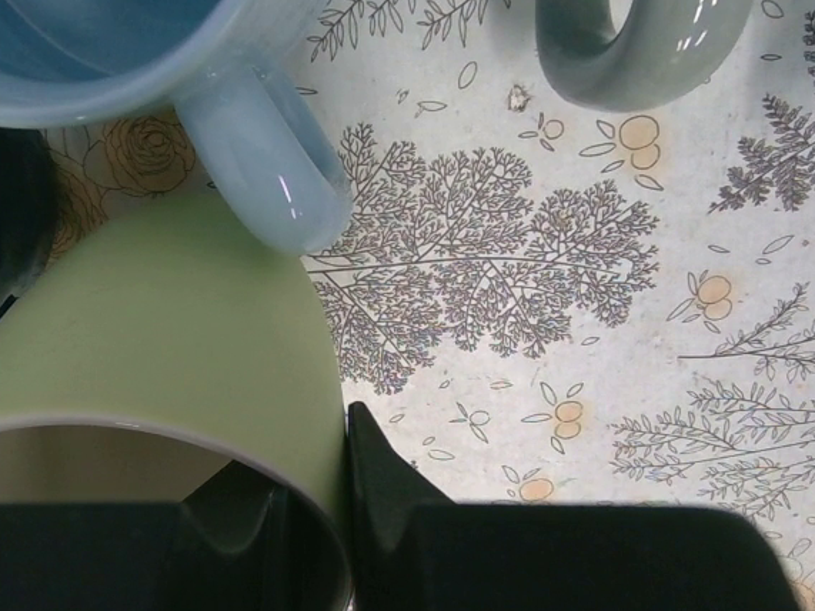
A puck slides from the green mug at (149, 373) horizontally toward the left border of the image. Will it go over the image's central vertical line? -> no
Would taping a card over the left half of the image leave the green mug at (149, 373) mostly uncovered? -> no
